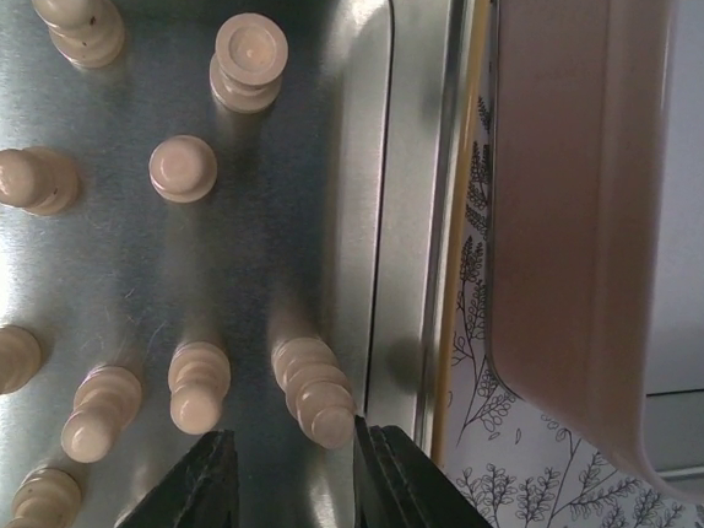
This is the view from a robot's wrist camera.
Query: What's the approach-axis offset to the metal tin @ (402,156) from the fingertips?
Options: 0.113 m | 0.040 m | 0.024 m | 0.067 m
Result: 0.067 m
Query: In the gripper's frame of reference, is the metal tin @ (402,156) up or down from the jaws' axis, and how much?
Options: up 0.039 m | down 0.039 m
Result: up 0.039 m
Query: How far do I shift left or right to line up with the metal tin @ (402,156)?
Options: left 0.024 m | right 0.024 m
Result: right 0.024 m
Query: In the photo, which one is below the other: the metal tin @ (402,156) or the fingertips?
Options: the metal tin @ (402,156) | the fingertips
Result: the fingertips
